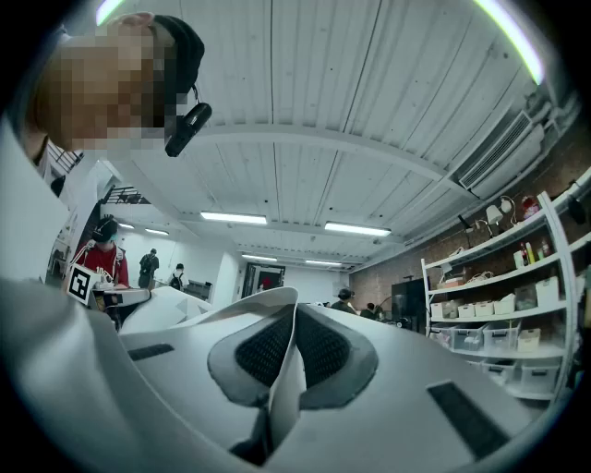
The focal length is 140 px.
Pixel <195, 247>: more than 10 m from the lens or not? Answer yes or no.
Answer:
no
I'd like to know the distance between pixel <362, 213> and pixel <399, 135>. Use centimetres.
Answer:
They're about 157.4 cm apart.
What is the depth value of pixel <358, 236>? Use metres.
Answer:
About 3.076 m.
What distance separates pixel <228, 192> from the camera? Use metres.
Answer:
It's about 2.277 m away.
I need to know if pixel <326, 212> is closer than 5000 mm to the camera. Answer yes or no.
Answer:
yes
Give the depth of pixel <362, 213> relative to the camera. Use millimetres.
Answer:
Its depth is about 2530 mm.
